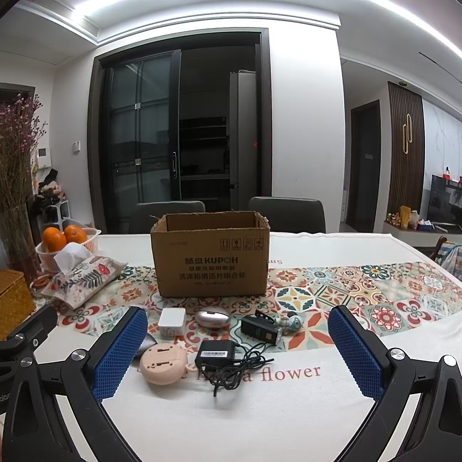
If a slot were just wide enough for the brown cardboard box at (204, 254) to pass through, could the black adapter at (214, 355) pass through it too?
yes

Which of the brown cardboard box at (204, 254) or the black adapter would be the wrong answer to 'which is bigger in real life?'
the black adapter

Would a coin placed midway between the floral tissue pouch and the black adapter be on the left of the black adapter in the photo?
yes

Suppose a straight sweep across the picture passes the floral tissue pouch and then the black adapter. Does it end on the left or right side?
right

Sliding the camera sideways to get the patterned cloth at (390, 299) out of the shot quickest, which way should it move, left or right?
left

